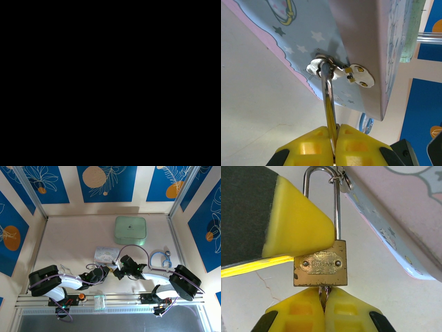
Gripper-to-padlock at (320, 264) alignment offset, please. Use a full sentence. For the TCP to aim directly at the padlock at (320, 264), the required in-plane correction is 0.002 meters to the left and 0.028 meters up.
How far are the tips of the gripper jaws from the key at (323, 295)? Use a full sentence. Measured at the fingertips, my distance to the key at (323, 295) is 0.016 meters.
